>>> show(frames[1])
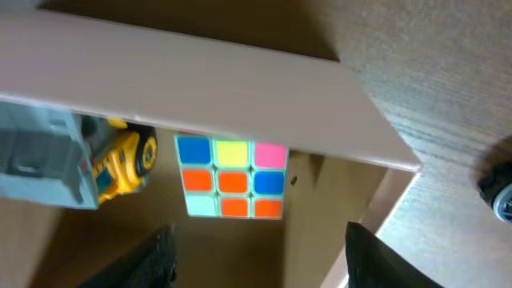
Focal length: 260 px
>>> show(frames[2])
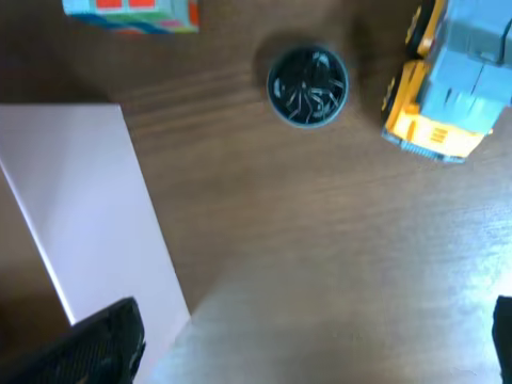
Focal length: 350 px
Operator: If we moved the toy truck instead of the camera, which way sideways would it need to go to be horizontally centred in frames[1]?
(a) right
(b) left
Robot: (a) right
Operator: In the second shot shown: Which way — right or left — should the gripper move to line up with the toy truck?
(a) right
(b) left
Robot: (a) right
